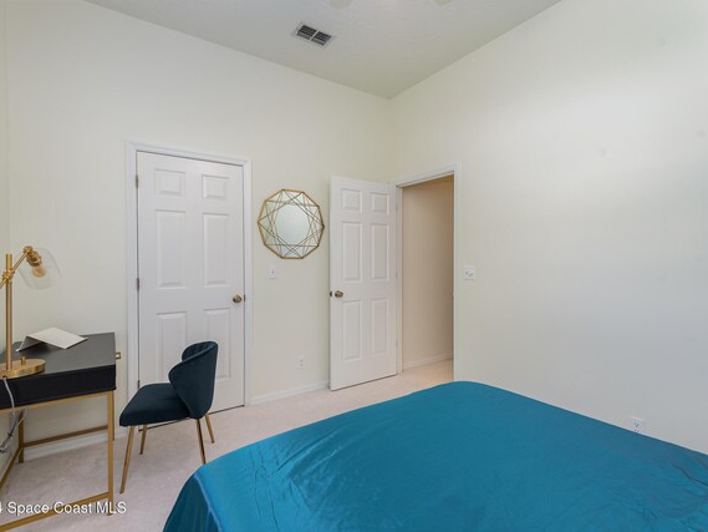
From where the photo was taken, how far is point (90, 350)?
202cm

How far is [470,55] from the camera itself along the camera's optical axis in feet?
9.83

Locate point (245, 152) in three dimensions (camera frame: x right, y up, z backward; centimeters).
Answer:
(-93, 97, -302)

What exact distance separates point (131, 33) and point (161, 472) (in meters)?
3.01

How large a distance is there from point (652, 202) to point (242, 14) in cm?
293

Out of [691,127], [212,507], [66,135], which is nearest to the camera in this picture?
[212,507]

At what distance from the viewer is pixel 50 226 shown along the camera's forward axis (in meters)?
2.31

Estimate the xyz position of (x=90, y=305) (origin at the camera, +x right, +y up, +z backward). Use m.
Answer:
(-1.82, -0.27, -2.43)

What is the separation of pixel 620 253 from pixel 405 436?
1804mm

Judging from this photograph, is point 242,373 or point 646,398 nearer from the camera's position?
point 646,398

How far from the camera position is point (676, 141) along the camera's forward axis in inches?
75.1

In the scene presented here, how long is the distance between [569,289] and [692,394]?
81cm

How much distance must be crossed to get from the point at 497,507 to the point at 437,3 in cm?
282

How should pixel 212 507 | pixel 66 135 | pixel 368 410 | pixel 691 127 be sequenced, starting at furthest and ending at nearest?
pixel 66 135
pixel 691 127
pixel 368 410
pixel 212 507

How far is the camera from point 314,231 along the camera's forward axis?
11.0 feet

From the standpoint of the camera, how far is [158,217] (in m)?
2.65

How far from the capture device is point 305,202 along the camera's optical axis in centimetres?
331

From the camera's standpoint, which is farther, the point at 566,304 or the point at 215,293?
the point at 215,293

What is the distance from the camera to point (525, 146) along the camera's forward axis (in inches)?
103

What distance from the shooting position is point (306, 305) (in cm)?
335

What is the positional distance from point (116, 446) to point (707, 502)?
3005mm

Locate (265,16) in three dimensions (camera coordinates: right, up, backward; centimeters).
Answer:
(-64, 180, -254)

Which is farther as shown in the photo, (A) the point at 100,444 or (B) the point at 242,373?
(B) the point at 242,373
